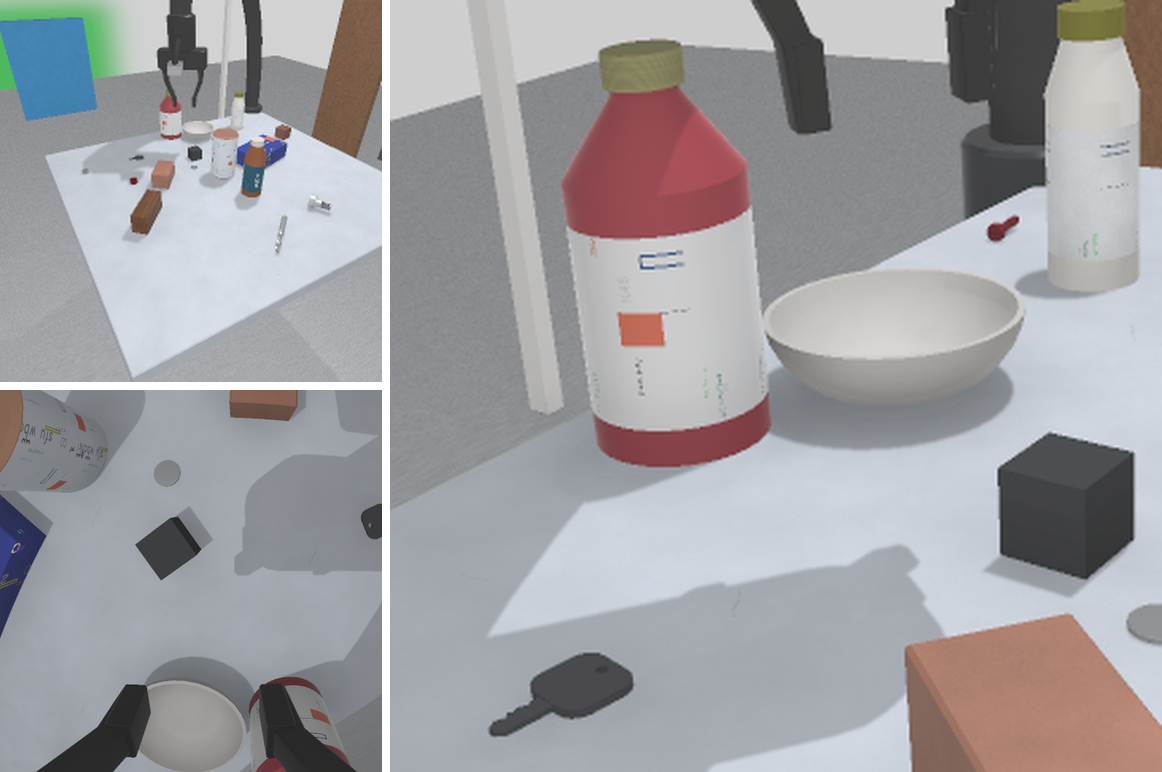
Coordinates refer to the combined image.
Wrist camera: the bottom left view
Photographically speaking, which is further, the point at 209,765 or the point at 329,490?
the point at 209,765

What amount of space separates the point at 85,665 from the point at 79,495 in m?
0.154

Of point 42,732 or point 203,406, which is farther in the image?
point 42,732

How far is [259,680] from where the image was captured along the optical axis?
27.0 cm

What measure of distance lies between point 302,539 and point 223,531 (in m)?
0.062

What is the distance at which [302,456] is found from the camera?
0.224 metres

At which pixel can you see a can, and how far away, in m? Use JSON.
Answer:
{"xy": [19, 442], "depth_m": 0.135}

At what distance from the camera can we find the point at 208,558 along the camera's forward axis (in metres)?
0.252

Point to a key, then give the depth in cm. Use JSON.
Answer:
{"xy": [380, 520], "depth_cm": 22.2}

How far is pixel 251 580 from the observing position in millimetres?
251

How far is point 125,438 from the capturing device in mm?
239

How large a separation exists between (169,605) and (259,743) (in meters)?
0.130

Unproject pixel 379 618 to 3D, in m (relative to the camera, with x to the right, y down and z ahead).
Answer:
(0.160, 0.033, 0.243)

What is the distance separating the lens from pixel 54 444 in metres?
0.165

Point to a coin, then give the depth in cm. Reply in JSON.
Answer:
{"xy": [166, 473], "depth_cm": 23.9}

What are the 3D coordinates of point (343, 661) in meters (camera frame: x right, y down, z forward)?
(0.133, 0.071, 0.255)

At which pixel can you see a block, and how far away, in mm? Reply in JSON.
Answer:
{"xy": [168, 547], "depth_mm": 222}

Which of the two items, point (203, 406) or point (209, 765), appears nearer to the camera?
point (203, 406)

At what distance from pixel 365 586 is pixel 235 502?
0.128 meters

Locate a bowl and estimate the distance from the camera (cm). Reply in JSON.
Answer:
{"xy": [191, 727], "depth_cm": 28.6}

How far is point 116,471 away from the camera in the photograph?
24.6 centimetres

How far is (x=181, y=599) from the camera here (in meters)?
0.262
